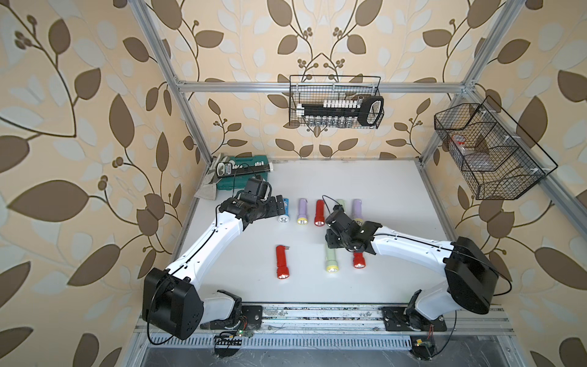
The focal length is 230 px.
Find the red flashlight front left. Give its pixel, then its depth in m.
(283, 271), 0.836 m
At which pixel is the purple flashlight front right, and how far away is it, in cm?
(357, 204), 102.1 cm
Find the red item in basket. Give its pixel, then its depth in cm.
(459, 140), 81.6 cm
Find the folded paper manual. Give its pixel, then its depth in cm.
(208, 191), 109.3 cm
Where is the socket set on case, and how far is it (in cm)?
(222, 169), 109.6 cm
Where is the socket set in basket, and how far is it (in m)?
(368, 110), 0.849 m
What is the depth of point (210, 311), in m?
0.542
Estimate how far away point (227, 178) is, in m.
1.077
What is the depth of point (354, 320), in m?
0.758
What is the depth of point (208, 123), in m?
1.095
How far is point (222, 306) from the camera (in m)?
0.600
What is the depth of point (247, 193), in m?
0.630
